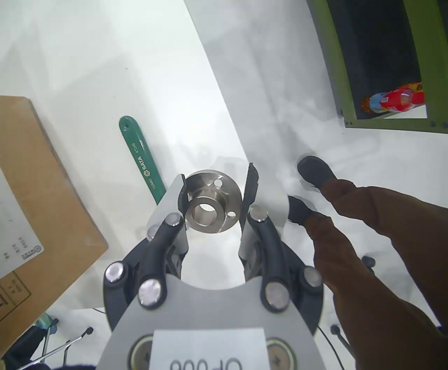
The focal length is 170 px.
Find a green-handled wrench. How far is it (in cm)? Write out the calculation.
Location: (140, 154)
Endpoints: (135, 162), (151, 154)
Apparent size = √((151 - 135)² + (162 - 154)²) = 18 px
Physical size ≈ 2.1 cm
Distance = focal length · physical size / apparent size = 170 · 2.1 / 18 = 19.8 cm
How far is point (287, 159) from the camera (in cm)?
77.6
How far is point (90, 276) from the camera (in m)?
0.290
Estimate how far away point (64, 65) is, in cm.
18.1
